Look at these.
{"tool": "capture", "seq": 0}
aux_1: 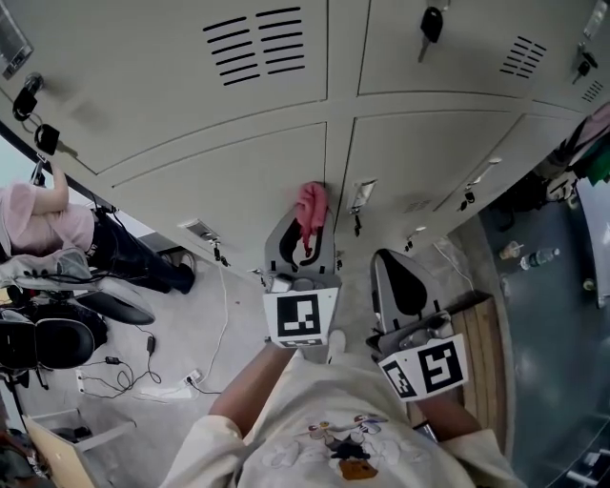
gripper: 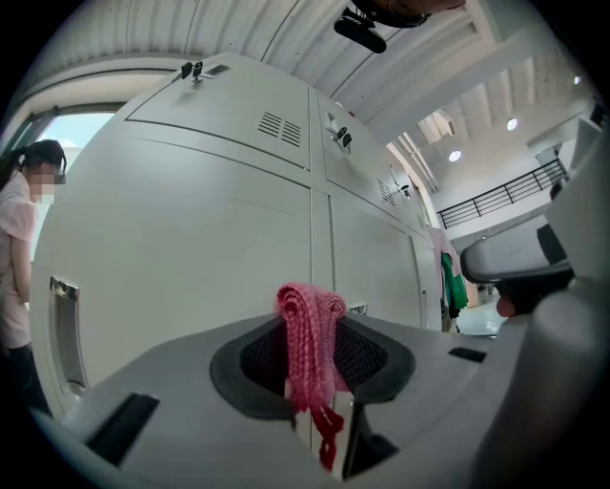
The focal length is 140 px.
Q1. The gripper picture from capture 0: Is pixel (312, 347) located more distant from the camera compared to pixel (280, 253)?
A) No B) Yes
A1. A

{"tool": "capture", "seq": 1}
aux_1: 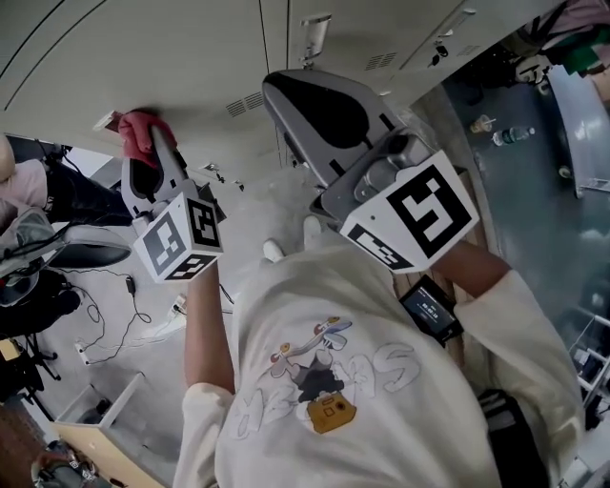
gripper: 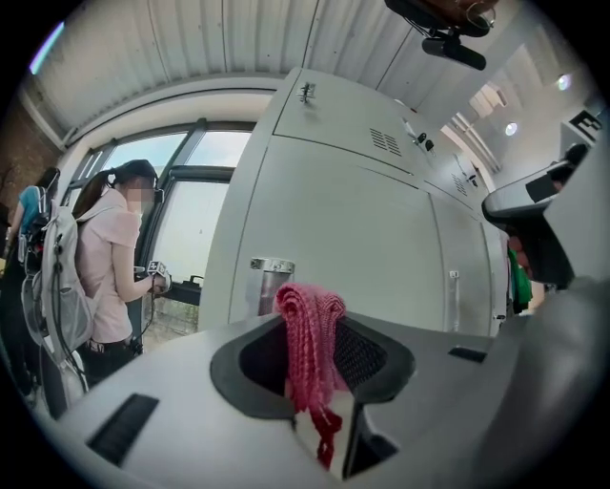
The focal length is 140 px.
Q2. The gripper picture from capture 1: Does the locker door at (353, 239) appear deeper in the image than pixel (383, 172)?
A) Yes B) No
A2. B

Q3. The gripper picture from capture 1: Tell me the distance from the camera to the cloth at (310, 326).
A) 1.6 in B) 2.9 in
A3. B

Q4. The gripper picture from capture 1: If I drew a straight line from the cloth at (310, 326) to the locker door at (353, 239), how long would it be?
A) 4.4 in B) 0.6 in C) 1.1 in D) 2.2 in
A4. A

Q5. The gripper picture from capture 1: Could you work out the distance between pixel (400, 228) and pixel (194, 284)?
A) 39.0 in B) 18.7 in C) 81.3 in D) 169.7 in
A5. A

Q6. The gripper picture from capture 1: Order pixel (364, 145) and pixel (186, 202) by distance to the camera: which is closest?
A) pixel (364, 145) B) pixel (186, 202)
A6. A

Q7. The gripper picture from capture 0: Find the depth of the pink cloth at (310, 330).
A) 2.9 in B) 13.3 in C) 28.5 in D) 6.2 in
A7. A

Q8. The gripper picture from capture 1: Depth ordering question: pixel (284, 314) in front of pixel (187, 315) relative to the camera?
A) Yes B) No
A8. A

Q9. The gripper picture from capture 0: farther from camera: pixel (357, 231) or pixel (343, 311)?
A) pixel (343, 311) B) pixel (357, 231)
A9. B

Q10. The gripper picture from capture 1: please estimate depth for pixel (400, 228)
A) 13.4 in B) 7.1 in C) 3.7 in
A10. B

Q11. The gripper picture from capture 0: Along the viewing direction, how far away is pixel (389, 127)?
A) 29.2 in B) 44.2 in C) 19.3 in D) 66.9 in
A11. B

